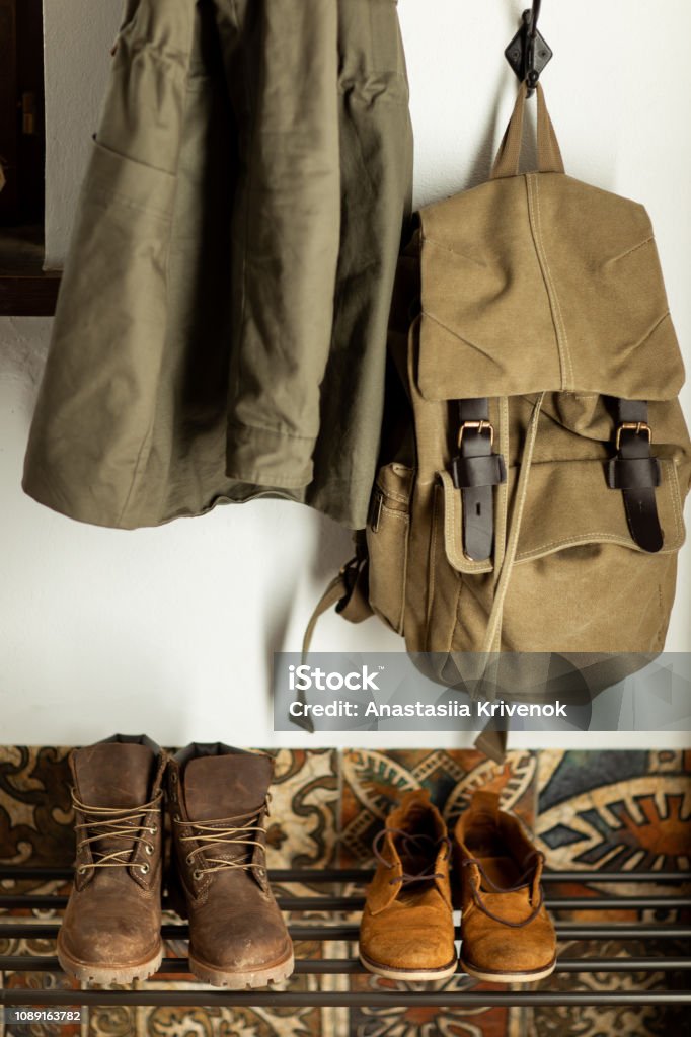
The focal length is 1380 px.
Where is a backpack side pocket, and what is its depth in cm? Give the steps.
Position in the image: (389, 544)
Edges: (387, 624), (391, 465)
Apparent span = √((391 - 387)² + (624 - 465)²) = 159 px
True span ≈ 16.4 cm
Depth = focal length · true span / apparent span = 1380 · 16.4 / 159 = 142.3 cm
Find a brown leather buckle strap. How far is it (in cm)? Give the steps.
Position in the image: (476, 476)
Edges: (474, 399), (480, 561)
Apparent span = √((480 - 474)² + (561 - 399)²) = 162 px
True span ≈ 16.0 cm
Depth = focal length · true span / apparent span = 1380 · 16.0 / 162 = 136.3 cm
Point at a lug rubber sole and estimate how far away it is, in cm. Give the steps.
Position in the image: (108, 970)
Edges: (60, 966), (158, 969)
Apparent span = √((158 - 60)² + (969 - 966)²) = 98 px
True span ≈ 9.8 cm
Depth = focal length · true span / apparent span = 1380 · 9.8 / 98 = 138.0 cm
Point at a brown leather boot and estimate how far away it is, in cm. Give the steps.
Position in the image: (116, 862)
Edges: (109, 982), (124, 735)
Apparent span = √((124 - 109)² + (982 - 735)²) = 247 px
True span ≈ 26.4 cm
Depth = focal length · true span / apparent span = 1380 · 26.4 / 247 = 147.5 cm
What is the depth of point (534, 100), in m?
1.491
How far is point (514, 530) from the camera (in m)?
1.364
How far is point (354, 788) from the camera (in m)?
1.679
